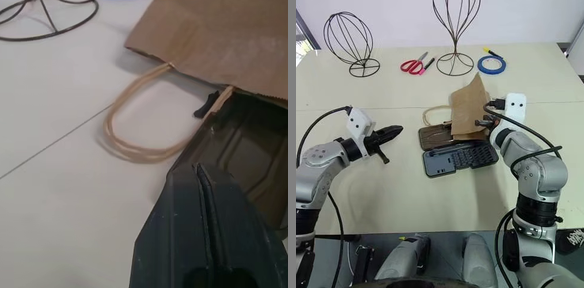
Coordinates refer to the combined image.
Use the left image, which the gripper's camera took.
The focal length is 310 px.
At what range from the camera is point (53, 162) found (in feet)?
0.797

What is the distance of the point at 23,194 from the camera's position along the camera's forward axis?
8.81 inches

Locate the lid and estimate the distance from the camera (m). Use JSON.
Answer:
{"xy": [246, 156], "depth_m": 0.213}

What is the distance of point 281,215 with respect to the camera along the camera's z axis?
177 millimetres

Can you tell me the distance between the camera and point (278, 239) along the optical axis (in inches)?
2.49

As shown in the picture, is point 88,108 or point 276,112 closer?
point 276,112

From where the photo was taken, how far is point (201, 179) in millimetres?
79

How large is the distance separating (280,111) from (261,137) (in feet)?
0.113

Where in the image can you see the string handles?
(138, 129)

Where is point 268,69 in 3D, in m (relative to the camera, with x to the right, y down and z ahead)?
(0.096, -0.058, 0.237)

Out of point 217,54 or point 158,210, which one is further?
point 217,54

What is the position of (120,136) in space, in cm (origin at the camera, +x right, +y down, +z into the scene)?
(-1.8, -0.6, 25.3)

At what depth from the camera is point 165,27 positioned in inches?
12.69

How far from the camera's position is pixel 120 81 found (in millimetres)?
311

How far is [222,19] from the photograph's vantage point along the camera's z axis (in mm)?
291

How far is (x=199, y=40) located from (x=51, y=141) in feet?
0.545

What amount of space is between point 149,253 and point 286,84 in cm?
20.0

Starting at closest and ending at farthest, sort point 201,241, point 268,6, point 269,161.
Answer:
point 201,241
point 269,161
point 268,6

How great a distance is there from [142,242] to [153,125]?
19.6 centimetres
